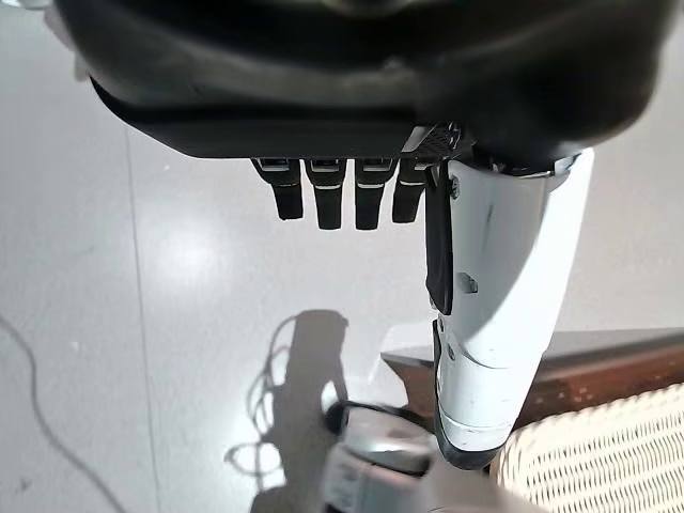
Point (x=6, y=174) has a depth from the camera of 63.4 cm.
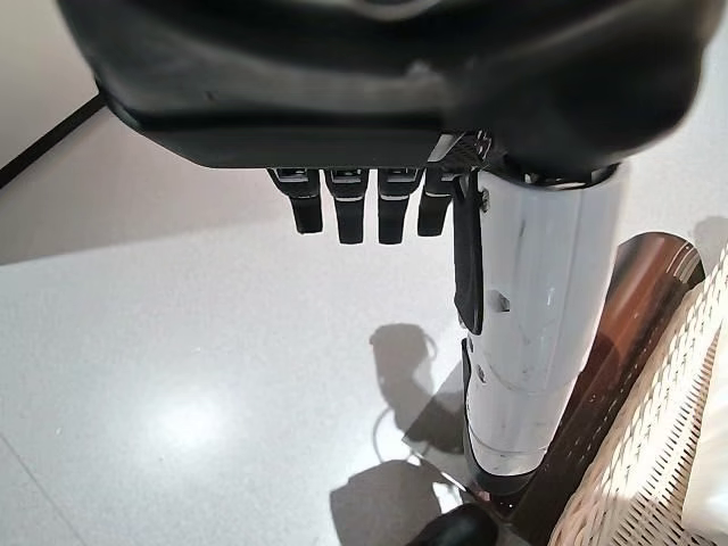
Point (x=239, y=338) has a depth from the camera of 62.2 cm.
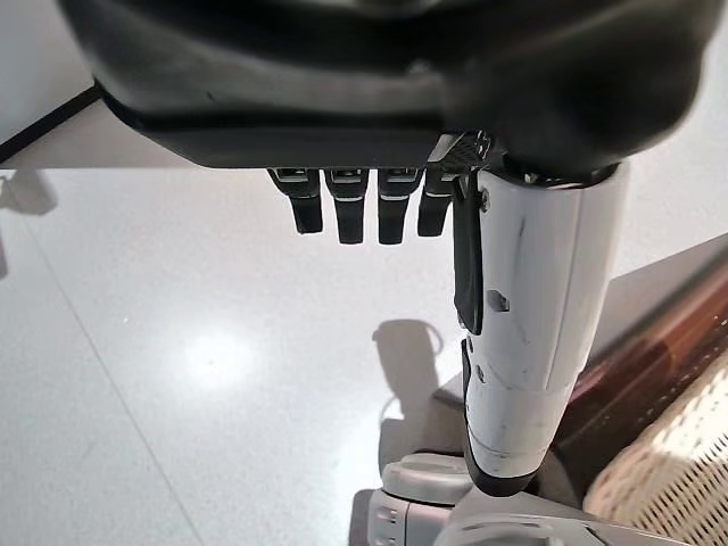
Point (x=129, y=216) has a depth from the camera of 72.5 cm.
